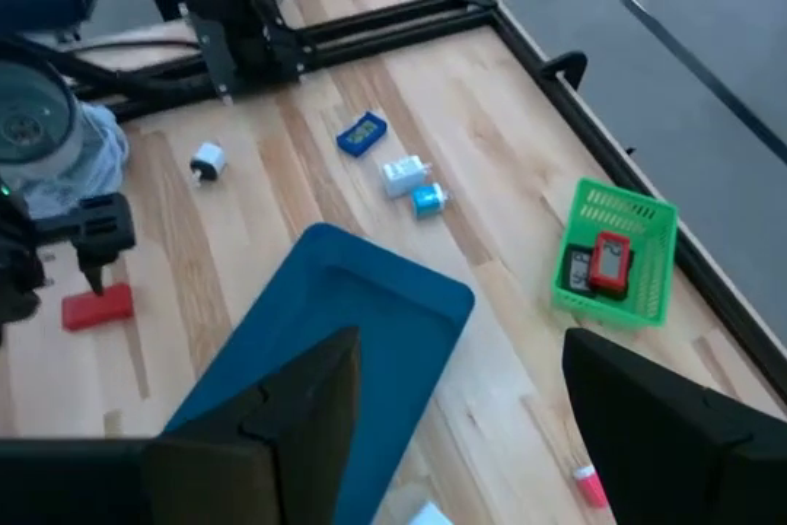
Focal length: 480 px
> For the basket at (x=615, y=210) to reach the small red block at (x=91, y=308), which vertical direction in the image does it need to move?
Down
> Is the width of the red rectangle at (x=609, y=283) smaller than 80 mm? Return a boolean.
True
> For a robot that picked up the basket at (x=615, y=210), which way would it carry it to reach the small red block at (x=91, y=308), left or right in the frame?
Left
> The red rectangle at (x=609, y=283) stays put; if you carried the small red block at (x=91, y=308) there, would you move it right or left across the image?
Right
